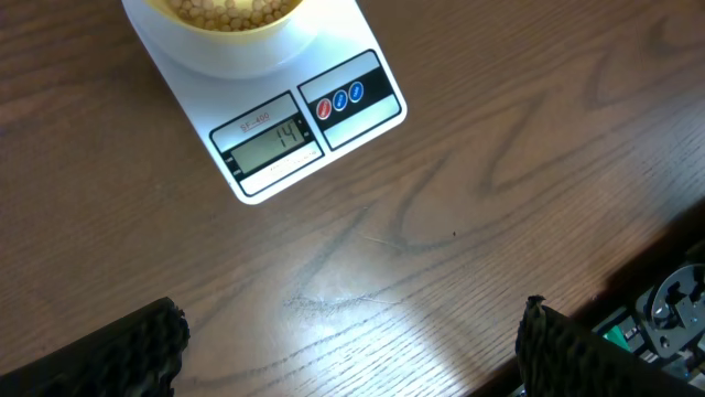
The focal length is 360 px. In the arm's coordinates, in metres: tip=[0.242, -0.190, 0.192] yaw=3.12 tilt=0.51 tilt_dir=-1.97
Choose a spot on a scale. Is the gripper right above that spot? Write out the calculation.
Scale: at (280, 120)
Going straight down, the gripper lands at: (303, 243)
Gap right in the image ≈ -0.020 m
Gap up in the image ≈ 0.094 m
Image right, in the arm's axes = (cos(yaw), sin(yaw)) = (cos(3.12), sin(3.12)) = (-1.000, 0.022)
Image up, in the arm's axes = (-sin(yaw), cos(yaw)) = (-0.022, -1.000)
Move = gap right · image right + gap up · image up = -0.020 · (-1.000, 0.022) + 0.094 · (-0.022, -1.000) = (0.018, -0.094) m
New position = tip + move = (0.242, -0.190) + (0.018, -0.094) = (0.260, -0.284) m
Length of the move = √(0.018² + (-0.094)²) = 0.096 m
Lined up (within 0.02 m)? 0.096 ≥ 0.02, so no
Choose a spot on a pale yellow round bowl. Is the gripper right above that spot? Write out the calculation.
Pale yellow round bowl: at (228, 38)
Going straight down, the gripper lands at: (303, 243)
Gap right in the image ≈ -0.051 m
Gap up in the image ≈ 0.128 m
Image right, in the arm's axes = (cos(yaw), sin(yaw)) = (cos(3.12), sin(3.12)) = (-1.000, 0.022)
Image up, in the arm's axes = (-sin(yaw), cos(yaw)) = (-0.022, -1.000)
Move = gap right · image right + gap up · image up = -0.051 · (-1.000, 0.022) + 0.128 · (-0.022, -1.000) = (0.048, -0.129) m
New position = tip + move = (0.242, -0.190) + (0.048, -0.129) = (0.290, -0.319) m
Length of the move = √(0.048² + (-0.129)²) = 0.138 m
Lined up (within 0.02 m)? 0.138 ≥ 0.02, so no
